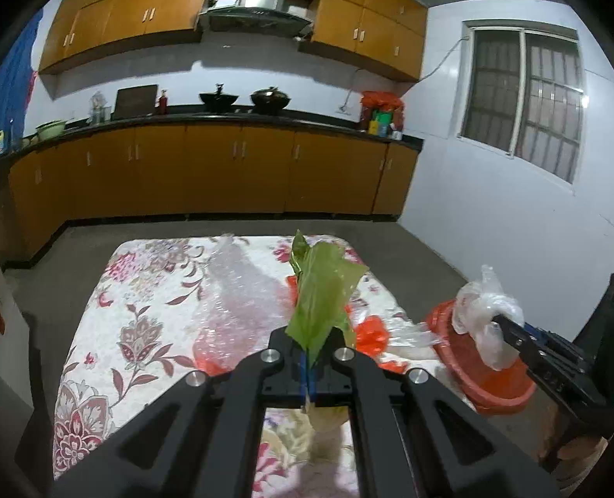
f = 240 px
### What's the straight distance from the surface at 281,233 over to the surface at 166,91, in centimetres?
160.2 cm

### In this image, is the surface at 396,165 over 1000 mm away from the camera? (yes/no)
Yes

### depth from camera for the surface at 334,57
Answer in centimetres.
163.9 cm

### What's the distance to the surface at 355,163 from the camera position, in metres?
1.777 m

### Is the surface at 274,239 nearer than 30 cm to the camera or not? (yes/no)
No

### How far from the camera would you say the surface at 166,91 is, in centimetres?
142.6 cm

